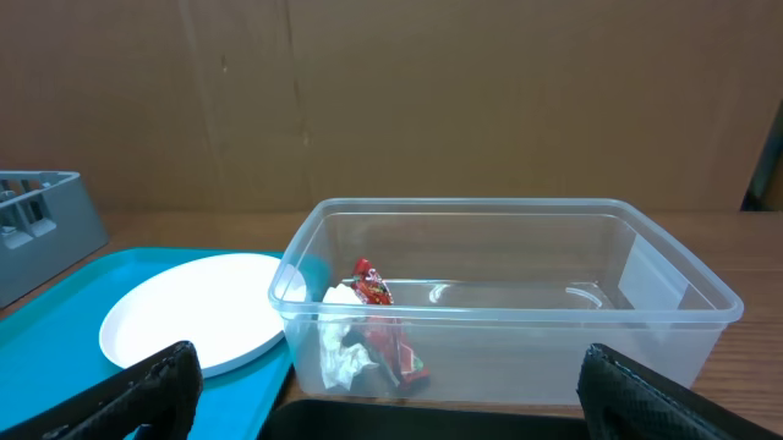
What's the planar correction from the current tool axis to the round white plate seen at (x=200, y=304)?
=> left by 19.7 centimetres, then down by 18.1 centimetres
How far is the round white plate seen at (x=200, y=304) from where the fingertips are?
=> approx. 37.6 centimetres
